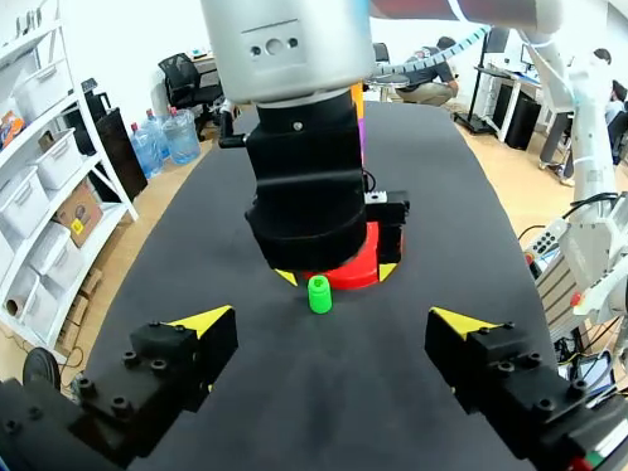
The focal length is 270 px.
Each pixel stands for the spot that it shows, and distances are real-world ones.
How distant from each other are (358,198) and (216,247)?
32.8 cm

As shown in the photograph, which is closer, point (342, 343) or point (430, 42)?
point (342, 343)

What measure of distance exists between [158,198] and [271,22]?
1970 millimetres

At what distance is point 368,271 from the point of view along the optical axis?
1.120ft

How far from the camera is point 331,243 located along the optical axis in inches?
5.16

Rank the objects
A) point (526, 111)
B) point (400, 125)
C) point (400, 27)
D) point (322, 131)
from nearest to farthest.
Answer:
point (322, 131), point (400, 125), point (526, 111), point (400, 27)

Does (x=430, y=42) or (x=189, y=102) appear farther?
(x=430, y=42)

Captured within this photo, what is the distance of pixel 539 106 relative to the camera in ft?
5.138

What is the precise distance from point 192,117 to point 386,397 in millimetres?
2200

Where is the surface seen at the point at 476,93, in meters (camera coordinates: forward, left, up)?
(1.926, -1.544, 1.338)

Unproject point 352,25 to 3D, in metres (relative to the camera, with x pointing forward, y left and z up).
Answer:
(0.096, -0.017, 0.099)

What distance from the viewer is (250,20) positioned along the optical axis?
0.087 metres

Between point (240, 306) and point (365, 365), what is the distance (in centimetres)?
17.8

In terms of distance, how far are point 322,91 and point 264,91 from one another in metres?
0.028

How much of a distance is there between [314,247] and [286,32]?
0.340 ft

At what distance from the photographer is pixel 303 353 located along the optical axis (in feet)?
0.965

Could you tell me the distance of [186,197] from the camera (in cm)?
50.8

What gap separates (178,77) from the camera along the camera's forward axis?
1.939 meters

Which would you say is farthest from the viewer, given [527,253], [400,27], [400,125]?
[400,27]

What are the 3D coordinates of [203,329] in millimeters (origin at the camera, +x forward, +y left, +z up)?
(81, 38, -32)

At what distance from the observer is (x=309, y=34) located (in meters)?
0.092

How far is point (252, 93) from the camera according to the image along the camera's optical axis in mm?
115
